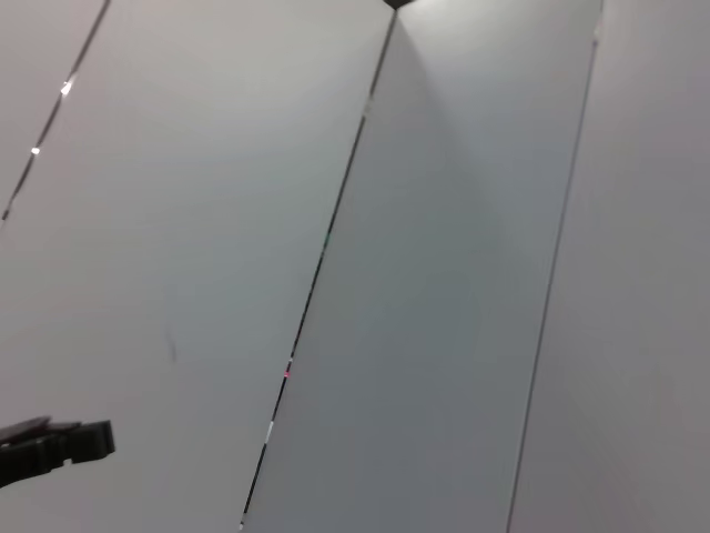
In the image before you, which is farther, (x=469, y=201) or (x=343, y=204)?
(x=343, y=204)

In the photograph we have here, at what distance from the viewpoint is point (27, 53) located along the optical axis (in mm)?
775

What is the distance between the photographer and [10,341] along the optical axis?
0.734m

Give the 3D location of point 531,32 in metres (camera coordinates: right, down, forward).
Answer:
(0.218, -0.303, 0.873)

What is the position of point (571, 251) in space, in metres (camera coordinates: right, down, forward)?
(0.214, -0.017, 0.690)

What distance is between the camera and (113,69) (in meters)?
0.832

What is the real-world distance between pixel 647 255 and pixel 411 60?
54.9 centimetres

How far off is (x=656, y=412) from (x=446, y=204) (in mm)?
375

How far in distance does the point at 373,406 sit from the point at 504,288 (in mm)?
210

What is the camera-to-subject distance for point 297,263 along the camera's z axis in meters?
0.955

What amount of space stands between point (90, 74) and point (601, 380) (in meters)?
0.669

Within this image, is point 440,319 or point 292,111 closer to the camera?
point 440,319

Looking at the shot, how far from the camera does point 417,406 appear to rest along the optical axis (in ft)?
2.450

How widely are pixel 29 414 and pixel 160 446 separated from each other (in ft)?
0.502

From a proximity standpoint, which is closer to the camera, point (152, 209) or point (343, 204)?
point (152, 209)

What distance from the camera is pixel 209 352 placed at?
2.835ft

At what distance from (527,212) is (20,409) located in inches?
23.40

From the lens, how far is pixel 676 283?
59.9cm

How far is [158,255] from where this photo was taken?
33.01 inches

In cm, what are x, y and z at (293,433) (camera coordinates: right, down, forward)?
(-8.9, 21.4, 87.2)

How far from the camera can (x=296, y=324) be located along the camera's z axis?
3.095 ft
